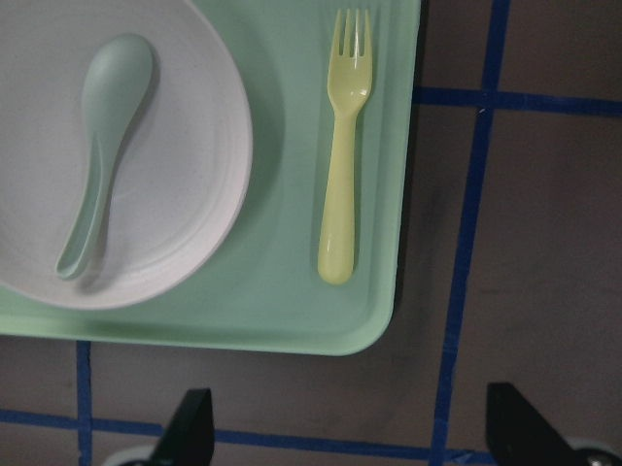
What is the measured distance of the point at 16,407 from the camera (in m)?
0.312

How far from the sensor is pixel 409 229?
0.924 ft

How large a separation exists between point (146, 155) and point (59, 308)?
0.391ft

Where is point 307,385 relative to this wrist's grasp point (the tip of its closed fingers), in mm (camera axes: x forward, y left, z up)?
(142, 15, -44)

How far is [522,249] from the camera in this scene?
0.922 ft

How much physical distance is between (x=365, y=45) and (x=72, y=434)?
323 millimetres

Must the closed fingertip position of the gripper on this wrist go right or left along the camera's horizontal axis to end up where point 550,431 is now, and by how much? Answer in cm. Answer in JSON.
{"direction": "right", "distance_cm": 4.8}

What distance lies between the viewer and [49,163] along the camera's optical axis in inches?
10.90

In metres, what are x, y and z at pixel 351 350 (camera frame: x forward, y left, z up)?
(0.279, -0.024, -0.072)

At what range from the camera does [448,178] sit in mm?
275

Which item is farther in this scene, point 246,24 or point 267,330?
point 267,330

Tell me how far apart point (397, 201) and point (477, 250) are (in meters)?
0.062

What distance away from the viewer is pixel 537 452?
11.2cm

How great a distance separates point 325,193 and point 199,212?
7.7 cm

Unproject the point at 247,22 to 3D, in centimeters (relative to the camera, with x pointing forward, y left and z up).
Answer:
(26.3, 3.8, 12.4)

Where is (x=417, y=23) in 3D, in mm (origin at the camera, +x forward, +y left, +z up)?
(252, -59, 118)

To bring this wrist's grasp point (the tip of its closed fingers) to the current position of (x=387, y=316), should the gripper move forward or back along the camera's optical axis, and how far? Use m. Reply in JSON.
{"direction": "forward", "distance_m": 0.116}

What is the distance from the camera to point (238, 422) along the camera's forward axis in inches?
12.15

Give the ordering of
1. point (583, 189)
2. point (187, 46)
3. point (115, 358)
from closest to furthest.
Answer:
point (187, 46) → point (583, 189) → point (115, 358)

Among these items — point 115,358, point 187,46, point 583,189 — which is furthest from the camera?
point 115,358

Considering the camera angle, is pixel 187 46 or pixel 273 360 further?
pixel 273 360

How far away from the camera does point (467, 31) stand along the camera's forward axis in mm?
260

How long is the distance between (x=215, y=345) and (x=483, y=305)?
172mm

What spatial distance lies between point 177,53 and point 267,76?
0.171 ft

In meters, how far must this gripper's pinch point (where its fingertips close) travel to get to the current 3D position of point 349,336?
0.128

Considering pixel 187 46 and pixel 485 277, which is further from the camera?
pixel 485 277

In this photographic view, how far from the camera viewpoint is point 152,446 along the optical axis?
1.029 feet
